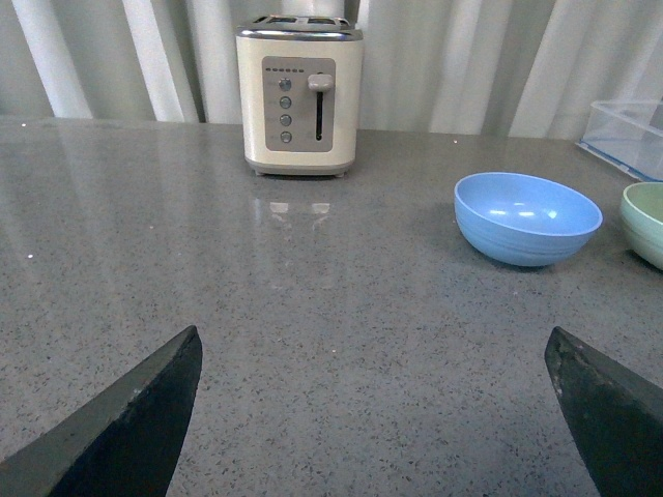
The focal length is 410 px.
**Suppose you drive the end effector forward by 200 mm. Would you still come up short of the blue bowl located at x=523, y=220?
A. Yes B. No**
A.

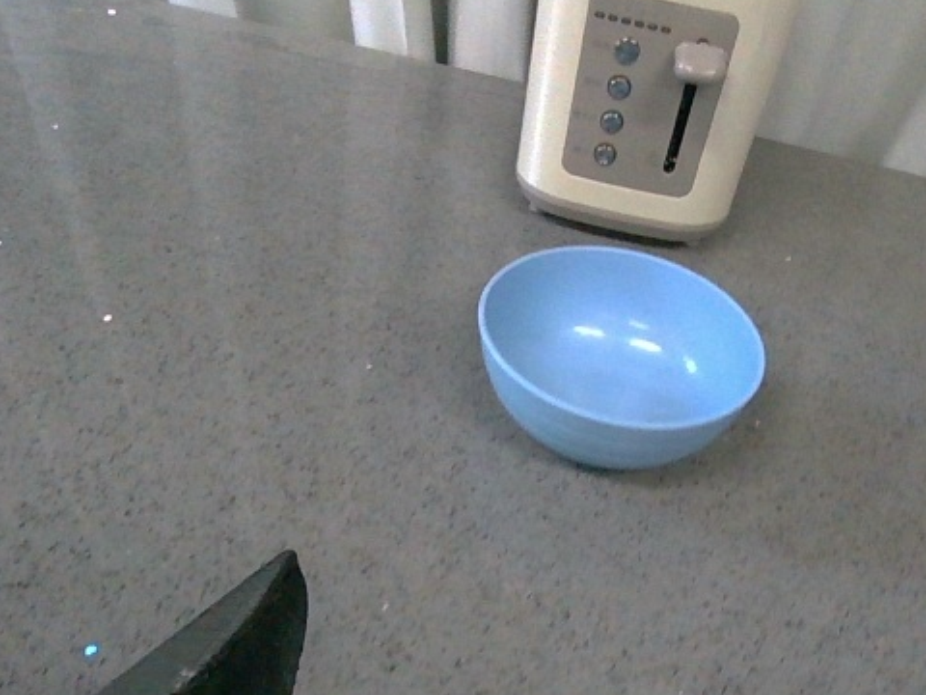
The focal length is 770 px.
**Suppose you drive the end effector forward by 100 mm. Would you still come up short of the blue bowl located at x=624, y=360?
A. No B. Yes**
B.

